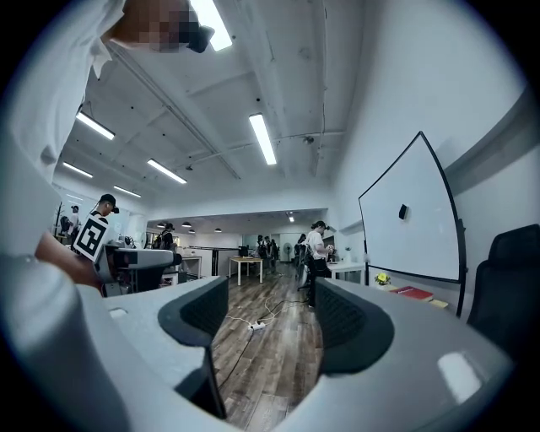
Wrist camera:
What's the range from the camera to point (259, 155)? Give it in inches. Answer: Somewhere near 130.2 in.
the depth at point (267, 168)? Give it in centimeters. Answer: Roughly 388.6 cm.
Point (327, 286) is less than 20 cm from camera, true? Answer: Yes
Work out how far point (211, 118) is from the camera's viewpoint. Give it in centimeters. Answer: Roughly 208.6 cm from the viewpoint.
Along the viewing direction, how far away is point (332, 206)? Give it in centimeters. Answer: 344.9 cm from the camera.
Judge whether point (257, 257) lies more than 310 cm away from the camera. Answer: Yes
